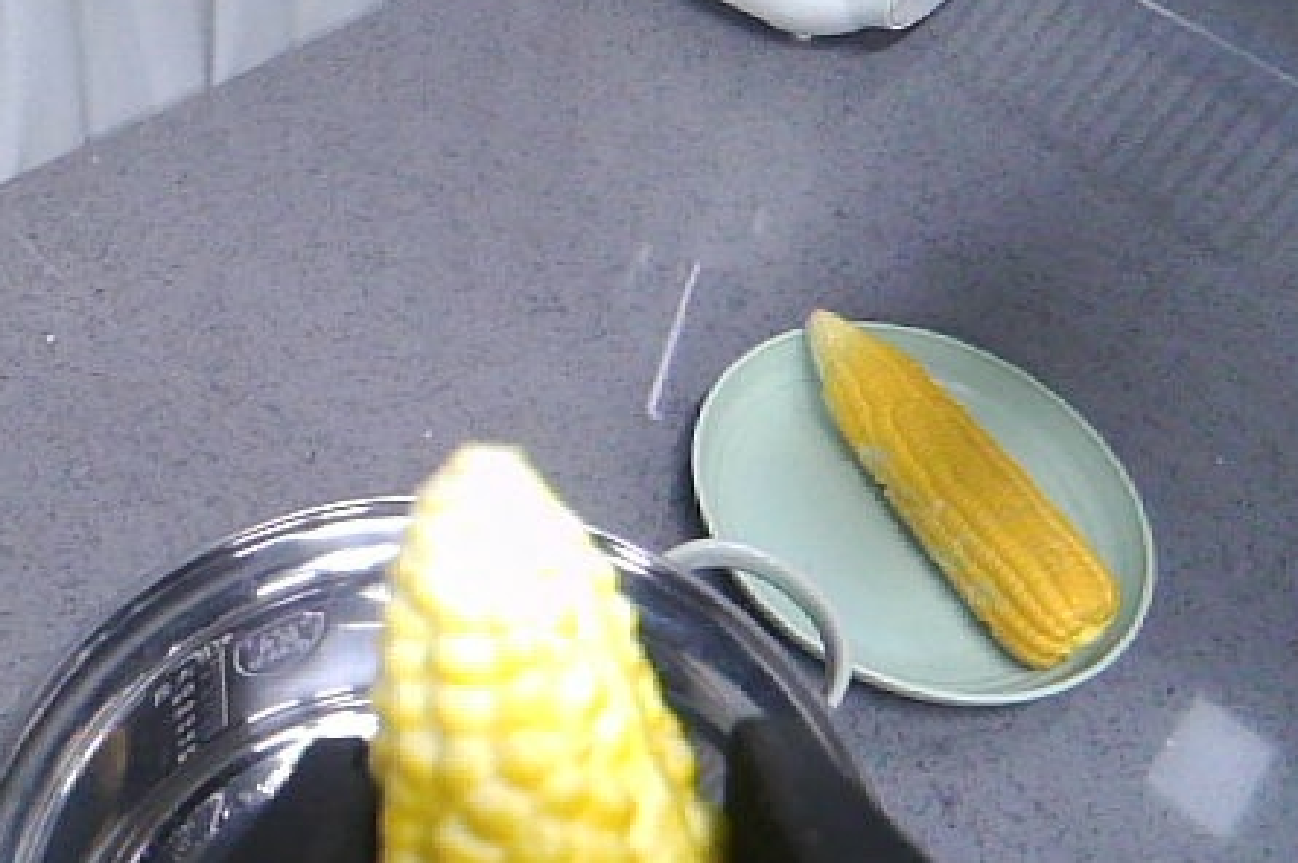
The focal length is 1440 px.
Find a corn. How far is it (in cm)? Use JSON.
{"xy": [1007, 549], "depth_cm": 57.0}
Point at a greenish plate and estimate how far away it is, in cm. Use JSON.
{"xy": [780, 485], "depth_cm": 62.1}
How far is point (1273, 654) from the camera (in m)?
0.620
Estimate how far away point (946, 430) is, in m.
0.596
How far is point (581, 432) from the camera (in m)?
0.633
